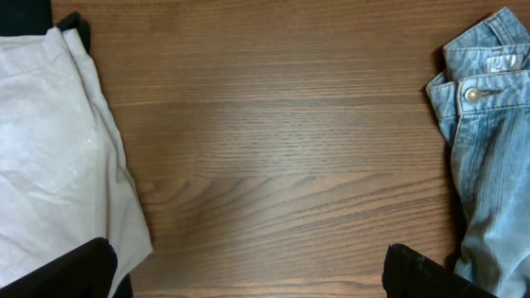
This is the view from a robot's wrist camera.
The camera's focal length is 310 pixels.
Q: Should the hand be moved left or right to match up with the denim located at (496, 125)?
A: Right.
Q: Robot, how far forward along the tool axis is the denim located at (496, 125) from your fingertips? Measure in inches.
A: 9.7 in.
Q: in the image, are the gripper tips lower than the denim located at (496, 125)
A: Yes.
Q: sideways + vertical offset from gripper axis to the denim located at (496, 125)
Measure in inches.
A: 10.9 in to the right, 2.2 in down.
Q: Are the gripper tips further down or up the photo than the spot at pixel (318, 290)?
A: Up.
